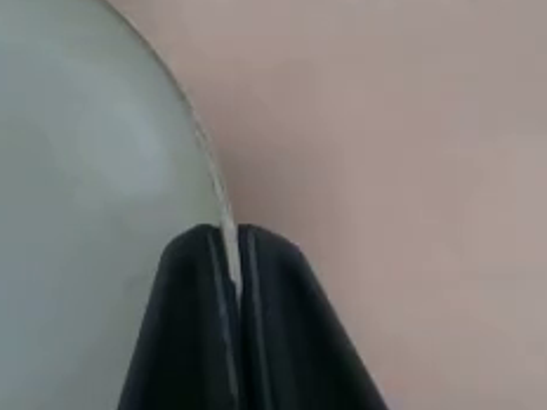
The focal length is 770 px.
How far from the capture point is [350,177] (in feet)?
0.718

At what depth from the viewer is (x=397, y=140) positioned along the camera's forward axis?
0.722ft

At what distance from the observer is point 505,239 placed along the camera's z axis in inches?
8.33

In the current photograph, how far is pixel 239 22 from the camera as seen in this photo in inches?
9.15

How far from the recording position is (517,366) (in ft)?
0.668

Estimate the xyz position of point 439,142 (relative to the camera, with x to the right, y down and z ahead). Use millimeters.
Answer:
(44, -16, 219)

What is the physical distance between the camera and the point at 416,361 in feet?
0.677

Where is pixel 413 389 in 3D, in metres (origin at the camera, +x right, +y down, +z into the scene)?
(0.036, 0.049, 0.205)

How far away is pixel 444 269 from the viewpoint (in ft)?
0.692

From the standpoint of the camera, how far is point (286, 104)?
22.5cm

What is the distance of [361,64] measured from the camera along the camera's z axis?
22.6cm

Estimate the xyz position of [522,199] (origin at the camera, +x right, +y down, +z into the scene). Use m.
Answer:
(0.064, -0.001, 0.213)
